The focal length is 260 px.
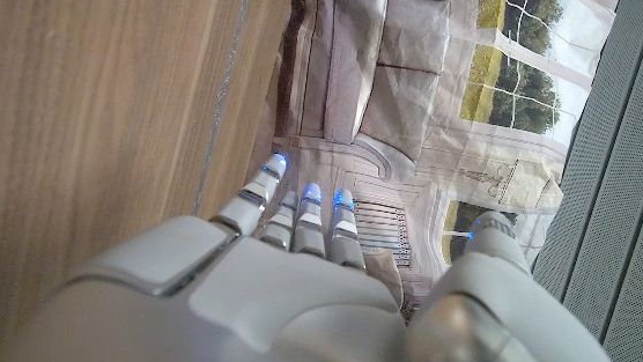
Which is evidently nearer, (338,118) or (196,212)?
(196,212)

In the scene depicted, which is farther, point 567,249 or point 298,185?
point 567,249

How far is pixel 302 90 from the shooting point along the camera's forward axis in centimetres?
58.8

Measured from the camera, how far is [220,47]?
32.9 centimetres

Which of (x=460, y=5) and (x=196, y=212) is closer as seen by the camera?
(x=196, y=212)

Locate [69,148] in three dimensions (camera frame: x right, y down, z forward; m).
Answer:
(-0.152, -0.018, 0.168)

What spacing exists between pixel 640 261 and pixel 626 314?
8.13 inches

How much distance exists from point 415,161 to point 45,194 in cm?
61.7

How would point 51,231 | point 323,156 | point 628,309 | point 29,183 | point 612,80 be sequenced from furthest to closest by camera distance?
point 612,80 > point 628,309 > point 323,156 > point 51,231 > point 29,183

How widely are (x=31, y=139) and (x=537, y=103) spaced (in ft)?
2.676

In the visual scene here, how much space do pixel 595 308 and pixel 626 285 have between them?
0.503ft

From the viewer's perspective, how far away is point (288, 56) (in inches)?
24.10

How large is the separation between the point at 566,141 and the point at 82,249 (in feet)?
2.962

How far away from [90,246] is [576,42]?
1.042 meters

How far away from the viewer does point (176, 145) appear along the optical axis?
28.7 centimetres

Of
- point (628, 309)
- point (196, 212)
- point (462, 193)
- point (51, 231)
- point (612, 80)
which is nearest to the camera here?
point (51, 231)

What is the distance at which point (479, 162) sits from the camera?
1.977ft

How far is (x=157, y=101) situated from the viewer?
0.784ft

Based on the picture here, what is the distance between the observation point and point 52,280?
0.180 meters

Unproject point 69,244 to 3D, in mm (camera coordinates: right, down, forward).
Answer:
(-171, 41, 186)

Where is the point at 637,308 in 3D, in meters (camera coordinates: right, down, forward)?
(1.264, 0.469, 0.940)

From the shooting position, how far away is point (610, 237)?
1.093 metres

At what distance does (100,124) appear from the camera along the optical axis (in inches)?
7.28
